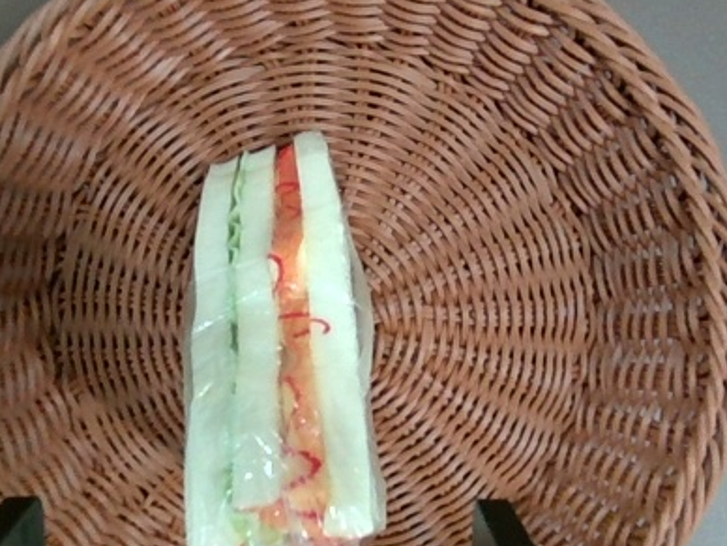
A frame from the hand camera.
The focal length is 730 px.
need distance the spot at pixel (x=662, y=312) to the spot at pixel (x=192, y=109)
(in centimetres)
19.2 centimetres

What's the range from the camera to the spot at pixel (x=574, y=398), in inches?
11.7 inches

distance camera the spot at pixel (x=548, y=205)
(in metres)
0.291 metres

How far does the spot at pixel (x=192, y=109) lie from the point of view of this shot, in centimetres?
28.1 centimetres

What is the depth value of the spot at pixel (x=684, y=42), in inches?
12.2 inches

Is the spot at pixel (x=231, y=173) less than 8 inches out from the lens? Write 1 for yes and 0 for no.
0

